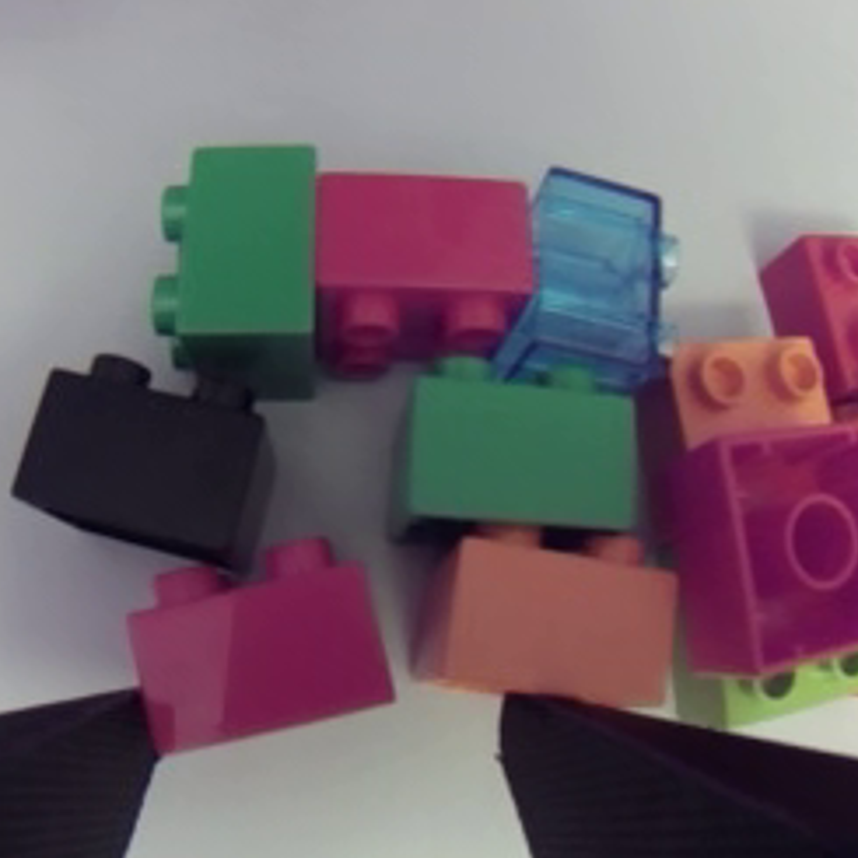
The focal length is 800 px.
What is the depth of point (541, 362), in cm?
11.1
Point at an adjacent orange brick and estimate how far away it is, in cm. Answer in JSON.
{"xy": [548, 621], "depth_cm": 10.1}
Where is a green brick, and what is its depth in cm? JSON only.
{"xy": [236, 299], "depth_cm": 10.7}
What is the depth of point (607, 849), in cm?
8.0
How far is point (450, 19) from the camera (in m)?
0.154
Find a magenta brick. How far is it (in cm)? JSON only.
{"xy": [257, 656], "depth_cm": 10.0}
